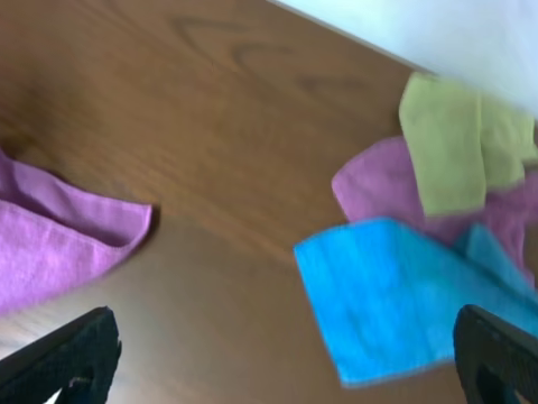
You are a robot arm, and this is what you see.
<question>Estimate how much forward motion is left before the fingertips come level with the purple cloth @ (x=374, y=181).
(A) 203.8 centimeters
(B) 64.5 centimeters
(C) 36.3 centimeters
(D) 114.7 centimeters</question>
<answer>C</answer>
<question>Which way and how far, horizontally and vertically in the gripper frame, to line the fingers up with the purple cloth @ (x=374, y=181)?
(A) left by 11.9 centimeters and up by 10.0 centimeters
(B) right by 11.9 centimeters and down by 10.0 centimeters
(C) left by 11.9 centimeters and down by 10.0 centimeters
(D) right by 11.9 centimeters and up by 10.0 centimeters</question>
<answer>B</answer>
